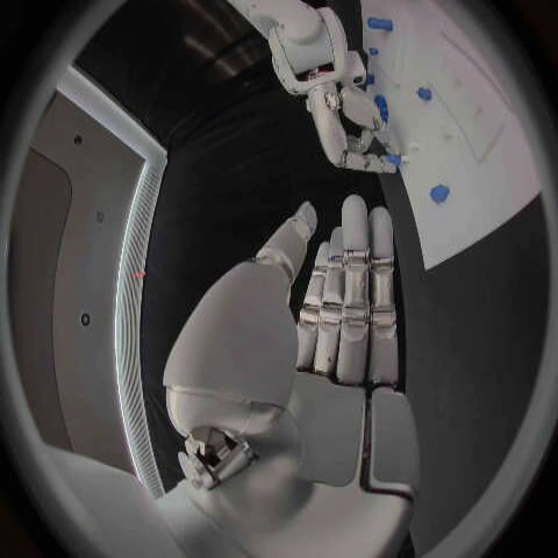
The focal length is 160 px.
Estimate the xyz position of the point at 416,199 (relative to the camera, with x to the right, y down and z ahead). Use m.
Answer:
(0.226, -0.108, 0.198)

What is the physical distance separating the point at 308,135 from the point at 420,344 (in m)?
0.95

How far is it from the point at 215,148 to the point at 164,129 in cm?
85.5

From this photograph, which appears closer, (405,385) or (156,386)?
(405,385)

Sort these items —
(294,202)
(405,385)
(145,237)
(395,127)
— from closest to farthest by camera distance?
(395,127) → (405,385) → (294,202) → (145,237)

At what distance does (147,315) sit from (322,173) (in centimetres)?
147.5

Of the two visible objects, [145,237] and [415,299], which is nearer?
[415,299]

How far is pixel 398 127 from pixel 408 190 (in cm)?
9.6

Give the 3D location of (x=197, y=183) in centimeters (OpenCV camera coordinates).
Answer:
(-64.1, -58.5, 102.6)

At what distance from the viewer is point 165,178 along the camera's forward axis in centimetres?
126.4

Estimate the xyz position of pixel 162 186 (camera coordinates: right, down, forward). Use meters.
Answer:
(-1.228, -0.765, 1.259)

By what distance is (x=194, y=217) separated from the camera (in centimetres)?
95.8

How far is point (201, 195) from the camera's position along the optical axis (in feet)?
3.20

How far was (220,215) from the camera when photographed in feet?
2.89

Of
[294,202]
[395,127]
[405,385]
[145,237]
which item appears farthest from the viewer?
[145,237]

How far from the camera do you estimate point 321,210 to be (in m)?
0.68

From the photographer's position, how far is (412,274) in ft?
0.85

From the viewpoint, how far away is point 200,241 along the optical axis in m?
0.90

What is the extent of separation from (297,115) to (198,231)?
88.5cm

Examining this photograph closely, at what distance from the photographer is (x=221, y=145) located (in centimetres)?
101.5

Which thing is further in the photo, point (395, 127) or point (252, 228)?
point (252, 228)

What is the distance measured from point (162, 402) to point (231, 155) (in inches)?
59.58

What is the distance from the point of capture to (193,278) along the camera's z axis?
866 mm
